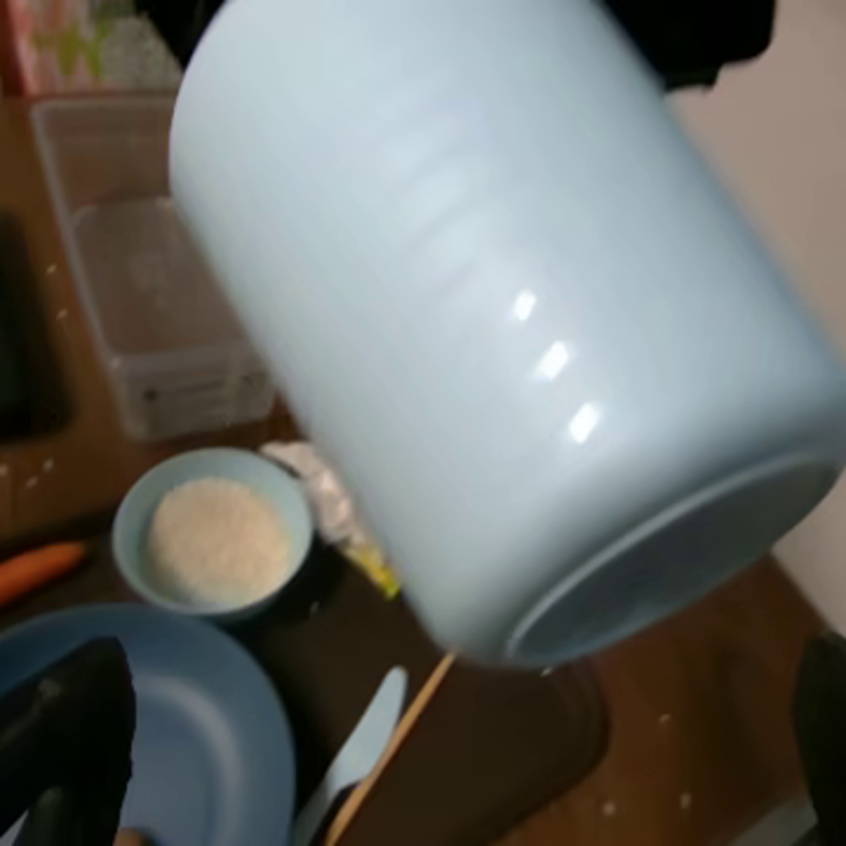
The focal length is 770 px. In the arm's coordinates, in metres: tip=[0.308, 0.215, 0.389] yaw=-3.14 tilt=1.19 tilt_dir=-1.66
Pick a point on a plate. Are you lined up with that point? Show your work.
Plate: at (210, 783)
Spot straight below the gripper: (466, 699)
Gap right in the picture ≈ -0.063 m
Gap up in the picture ≈ 0.103 m (measured in the arm's xy plane; from this camera angle, the point appears below the landing spot)
Picture right, in the arm's axes = (cos(yaw), sin(yaw)) = (cos(-3.14), sin(-3.14)) = (-1.000, -0.002)
Picture up, in the arm's axes = (-sin(yaw), cos(yaw)) = (0.002, -1.000)
Move = gap right * picture right + gap up * picture up = -0.063 * (-1.000, -0.002) + 0.103 * (0.002, -1.000) = (0.063, -0.103) m
Target = tip + move = (0.308, 0.215) + (0.063, -0.103) = (0.371, 0.112) m
Length of the move = sqrt(0.063^2 + (-0.103)^2) = 0.121 m
Lined up (within 0.02 m)? 0.121 >= 0.02, so no
